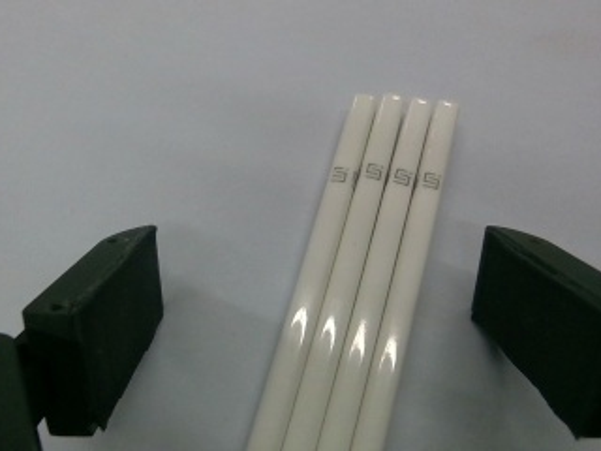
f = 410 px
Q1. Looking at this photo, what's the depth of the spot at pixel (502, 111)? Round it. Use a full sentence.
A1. The camera sees the spot at pixel (502, 111) at a depth of 13 centimetres.

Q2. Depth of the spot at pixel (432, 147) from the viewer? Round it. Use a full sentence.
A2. The spot at pixel (432, 147) appears at a camera distance of 12 centimetres.

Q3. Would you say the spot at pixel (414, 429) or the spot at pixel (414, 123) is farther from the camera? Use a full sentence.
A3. In terms of distance to the camera, between the spot at pixel (414, 429) and the spot at pixel (414, 123) the larger belongs to the spot at pixel (414, 123).

